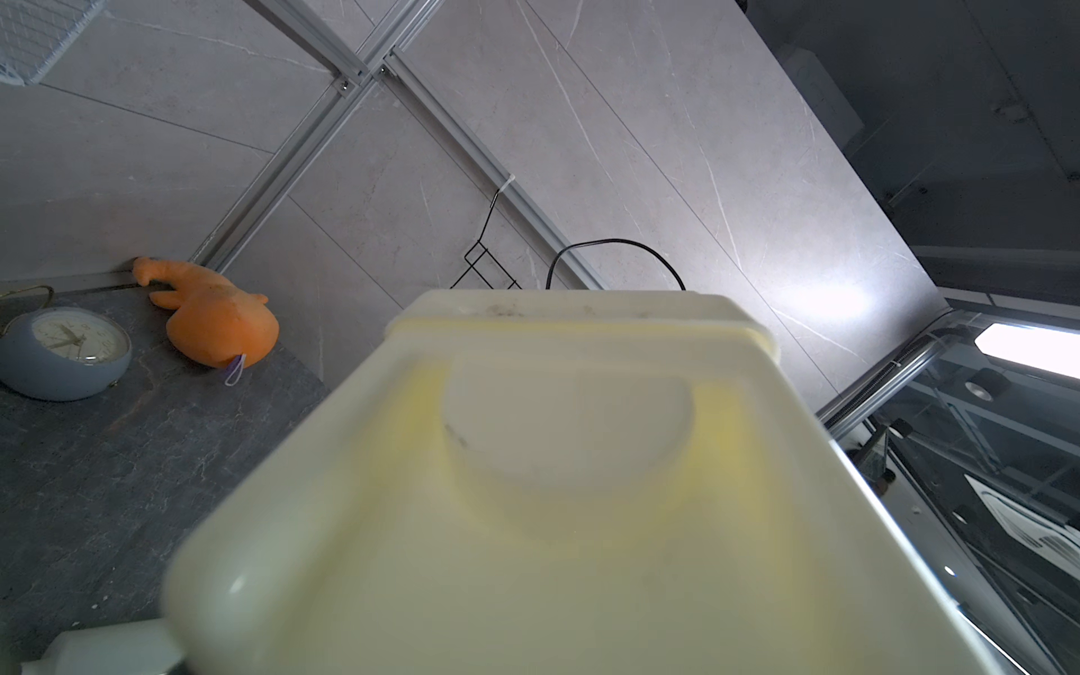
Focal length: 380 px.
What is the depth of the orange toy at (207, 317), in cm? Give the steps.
Physical size ≈ 17.8 cm
Edge pixels: (152, 292), (271, 347)
Size in pixels = √((271 - 152)² + (347 - 292)²) = 131 px
Depth = focal length × physical size / size in pixels = 380 × 17.8 / 131 = 51.6 cm
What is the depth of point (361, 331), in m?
0.724
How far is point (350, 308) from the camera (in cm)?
71.6
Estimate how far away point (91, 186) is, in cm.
42.5
